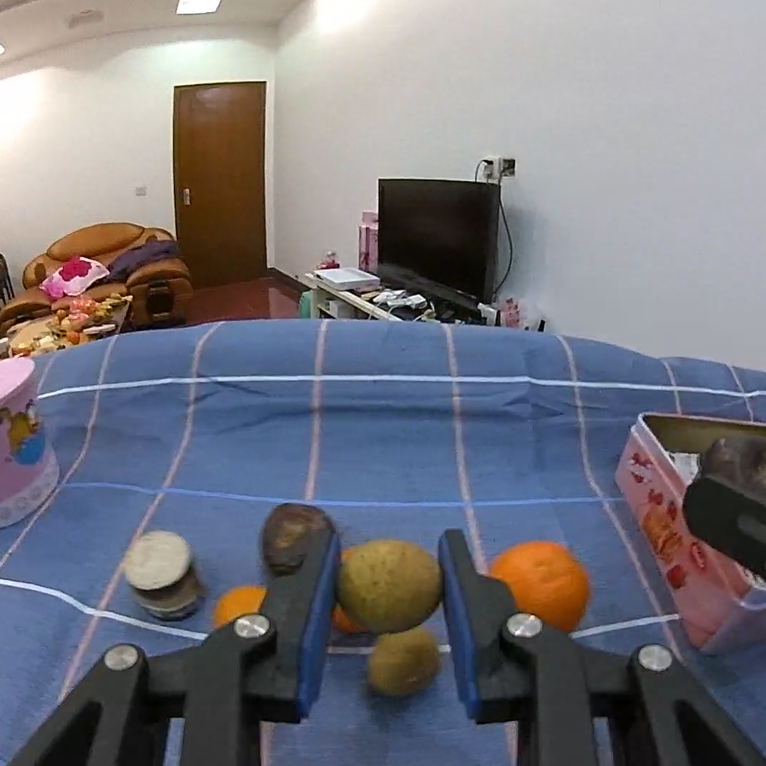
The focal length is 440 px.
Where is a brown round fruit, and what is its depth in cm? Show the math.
Position in the image: (291, 526)
Opposite edges: (264, 564), (314, 506)
Apparent size = sqrt((314 - 264)^2 + (564 - 506)^2) = 77 px
Real size: about 3.6 cm
Distance from the camera = focal length * real size / apparent size = 440 * 3.6 / 77 = 20.6 cm
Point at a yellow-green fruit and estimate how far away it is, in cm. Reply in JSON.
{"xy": [386, 581], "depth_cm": 10.0}
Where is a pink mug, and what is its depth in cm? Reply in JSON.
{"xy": [13, 478], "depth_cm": 19.7}
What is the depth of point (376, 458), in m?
0.269
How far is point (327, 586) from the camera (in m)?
0.097
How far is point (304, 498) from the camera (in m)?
0.244
